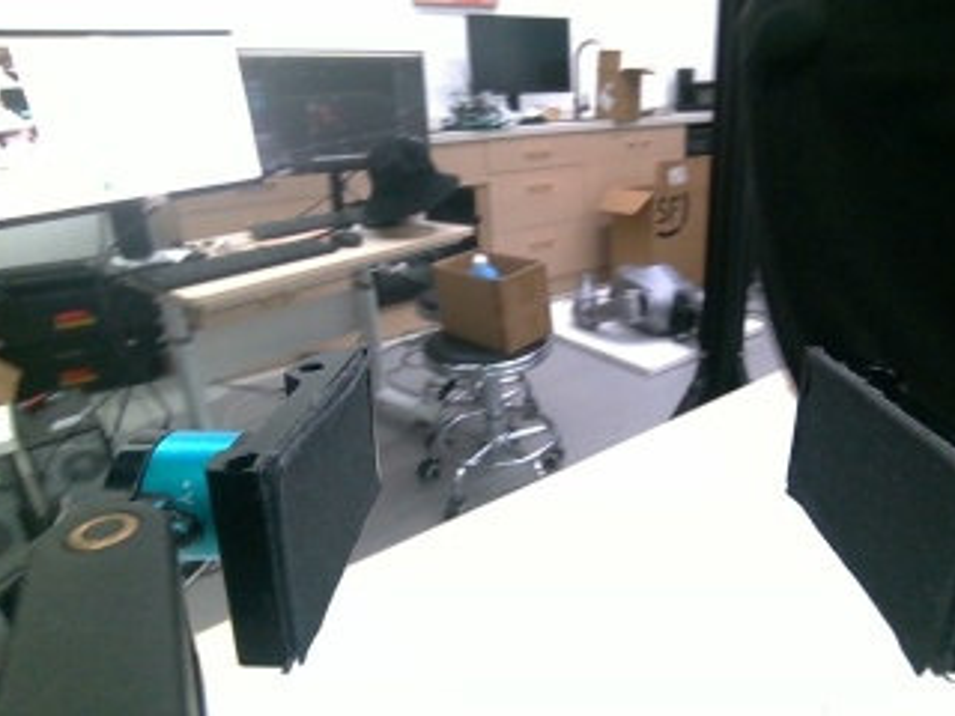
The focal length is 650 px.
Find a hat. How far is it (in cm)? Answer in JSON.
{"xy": [410, 186], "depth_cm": 168.7}
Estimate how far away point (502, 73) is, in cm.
333.8
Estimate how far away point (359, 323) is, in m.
2.13
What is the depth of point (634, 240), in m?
3.25
